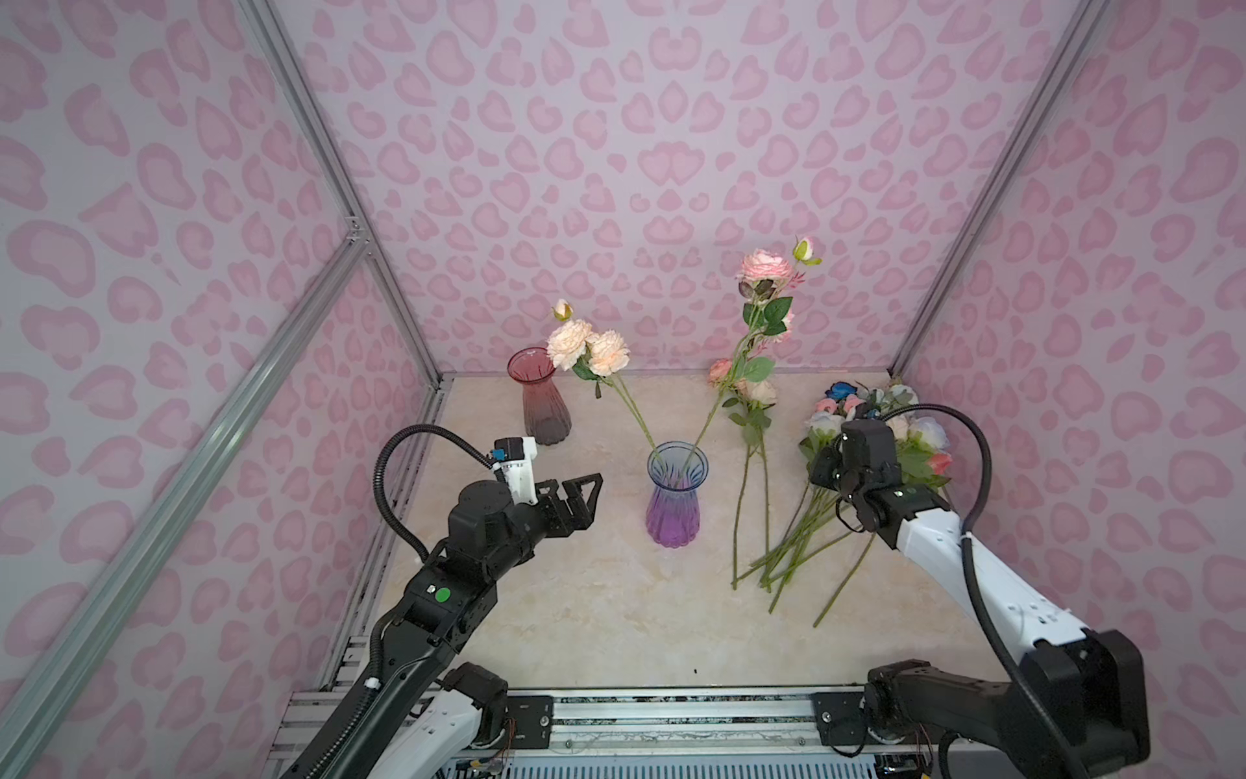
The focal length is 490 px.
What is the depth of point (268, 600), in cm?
74.3
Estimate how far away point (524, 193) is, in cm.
92.4
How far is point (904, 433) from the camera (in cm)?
100.5
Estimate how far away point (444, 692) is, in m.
0.638
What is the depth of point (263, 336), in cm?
73.7
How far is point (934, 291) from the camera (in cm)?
106.5
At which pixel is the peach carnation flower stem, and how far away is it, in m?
(596, 357), 0.708 m
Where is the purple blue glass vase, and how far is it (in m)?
(679, 469), 0.827 m
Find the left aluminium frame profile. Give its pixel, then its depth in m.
(361, 247), 0.907 m
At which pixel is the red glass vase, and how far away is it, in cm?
(546, 415), 103.5 cm
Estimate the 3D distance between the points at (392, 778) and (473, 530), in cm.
28.2
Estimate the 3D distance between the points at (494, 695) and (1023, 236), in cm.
113.9
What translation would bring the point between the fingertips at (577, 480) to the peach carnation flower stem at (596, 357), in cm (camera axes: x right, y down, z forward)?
3.0, -18.3, -2.1
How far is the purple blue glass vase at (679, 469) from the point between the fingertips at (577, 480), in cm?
18.8
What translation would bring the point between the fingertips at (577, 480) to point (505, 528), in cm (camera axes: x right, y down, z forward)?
-5.8, 2.9, -18.1
